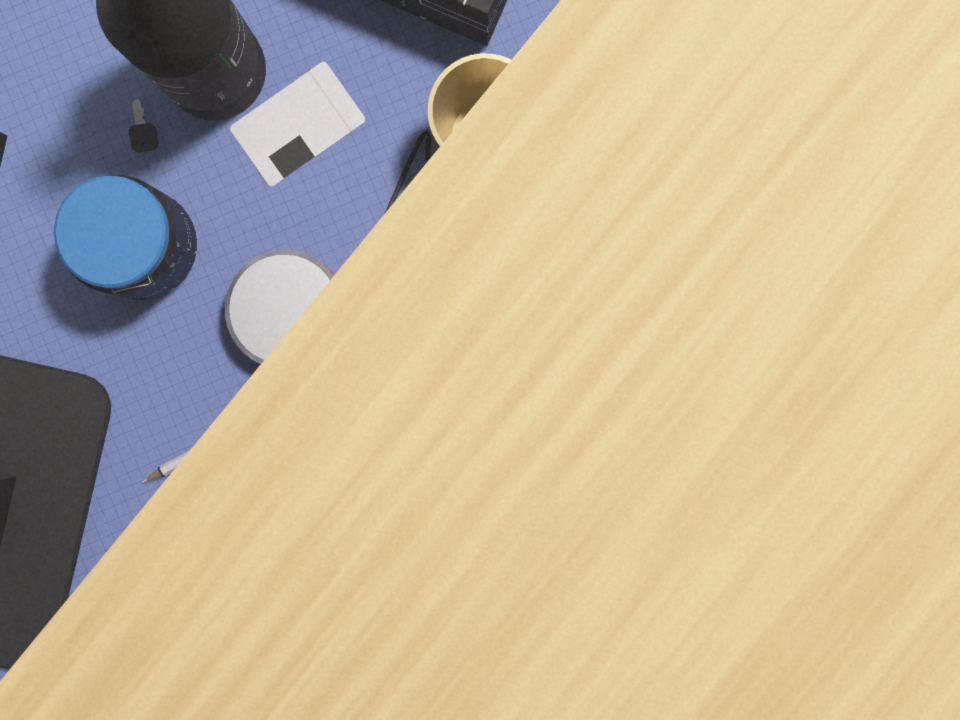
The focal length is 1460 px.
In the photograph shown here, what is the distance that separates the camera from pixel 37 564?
3.459ft

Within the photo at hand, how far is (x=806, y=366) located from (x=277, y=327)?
2.250 ft

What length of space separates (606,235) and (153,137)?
0.74 m

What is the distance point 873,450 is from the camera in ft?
1.27

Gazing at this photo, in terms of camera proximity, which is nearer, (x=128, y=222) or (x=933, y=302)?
(x=933, y=302)

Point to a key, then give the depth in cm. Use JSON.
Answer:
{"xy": [142, 131], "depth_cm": 106.6}

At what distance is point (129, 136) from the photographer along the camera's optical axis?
106.6 cm

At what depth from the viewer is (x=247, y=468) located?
1.266ft

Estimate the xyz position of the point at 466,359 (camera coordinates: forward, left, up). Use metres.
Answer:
(0.386, 0.004, 0.000)

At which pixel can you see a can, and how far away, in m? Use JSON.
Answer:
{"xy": [271, 298], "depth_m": 1.032}

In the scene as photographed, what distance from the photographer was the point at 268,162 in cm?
106.8

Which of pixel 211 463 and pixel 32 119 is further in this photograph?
pixel 32 119

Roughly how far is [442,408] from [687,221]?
82mm

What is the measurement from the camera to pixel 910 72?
0.39 meters

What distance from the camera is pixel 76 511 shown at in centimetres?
105.5

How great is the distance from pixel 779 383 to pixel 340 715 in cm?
14.6

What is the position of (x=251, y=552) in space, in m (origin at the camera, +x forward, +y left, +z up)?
(0.385, 0.060, -0.051)

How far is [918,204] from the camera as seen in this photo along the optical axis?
0.39 m

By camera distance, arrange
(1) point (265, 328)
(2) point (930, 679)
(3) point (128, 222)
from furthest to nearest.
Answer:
1. (1) point (265, 328)
2. (3) point (128, 222)
3. (2) point (930, 679)
